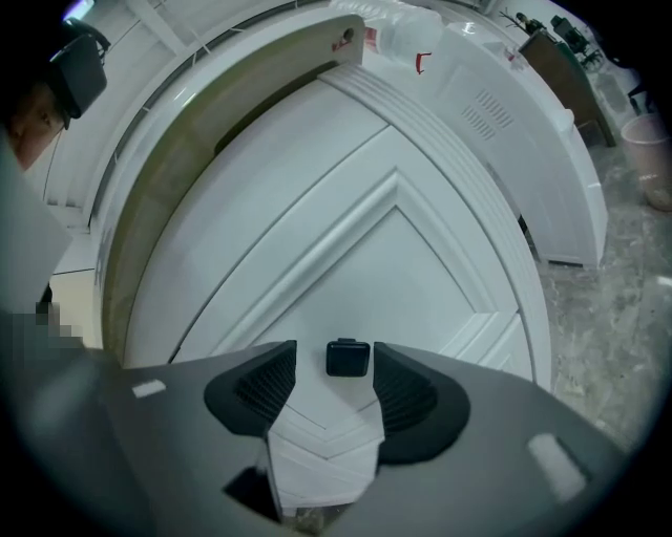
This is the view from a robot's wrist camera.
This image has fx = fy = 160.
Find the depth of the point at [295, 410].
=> Around 18.9 centimeters.
